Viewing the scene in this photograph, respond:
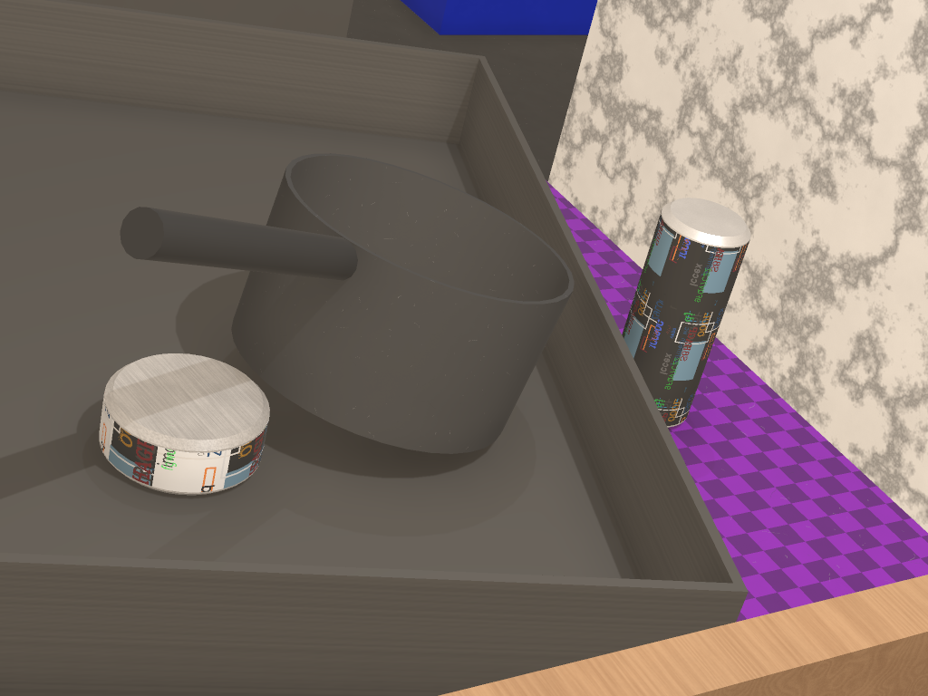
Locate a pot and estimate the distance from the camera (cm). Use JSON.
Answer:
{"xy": [374, 311], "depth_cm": 81.8}

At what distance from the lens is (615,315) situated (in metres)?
1.084

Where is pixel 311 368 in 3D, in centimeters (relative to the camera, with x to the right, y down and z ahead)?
(-7.9, 1.1, 83.9)

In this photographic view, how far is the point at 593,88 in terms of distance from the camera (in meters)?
1.498

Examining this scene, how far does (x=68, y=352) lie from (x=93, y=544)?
0.165 meters

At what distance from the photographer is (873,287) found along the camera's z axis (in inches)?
48.22

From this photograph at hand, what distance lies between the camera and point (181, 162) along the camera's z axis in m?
1.127

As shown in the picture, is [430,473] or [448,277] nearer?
[430,473]

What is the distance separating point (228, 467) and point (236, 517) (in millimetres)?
26

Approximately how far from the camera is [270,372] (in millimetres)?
854

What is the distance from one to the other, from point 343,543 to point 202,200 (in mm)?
354

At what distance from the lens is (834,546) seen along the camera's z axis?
0.913 meters

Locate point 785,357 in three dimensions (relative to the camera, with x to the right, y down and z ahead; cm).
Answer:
(26.1, 0.8, 131.5)

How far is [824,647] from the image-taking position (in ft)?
1.462

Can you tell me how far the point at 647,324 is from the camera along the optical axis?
0.942m

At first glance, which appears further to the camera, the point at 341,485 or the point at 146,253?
the point at 341,485

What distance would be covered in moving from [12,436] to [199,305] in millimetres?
177
